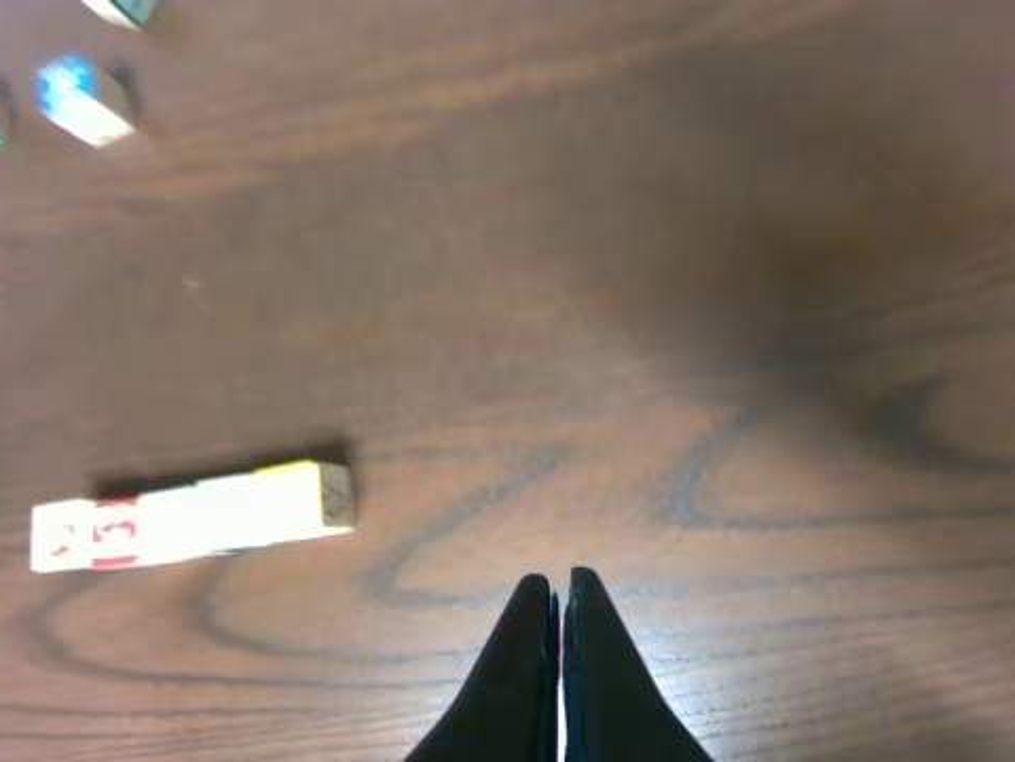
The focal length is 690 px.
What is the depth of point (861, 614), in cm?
27.1
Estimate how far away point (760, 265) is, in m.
0.308
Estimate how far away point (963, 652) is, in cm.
26.1
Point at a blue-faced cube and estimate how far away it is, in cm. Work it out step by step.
Pixel: (81, 96)
Endpoints: (67, 131), (105, 73)
Span in pixels = √((105 - 67)² + (131 - 73)²) = 69 px
Real span ≈ 4.0 cm
Distance = focal length × real span / span in pixels = 690 × 4.0 / 69 = 40.0 cm
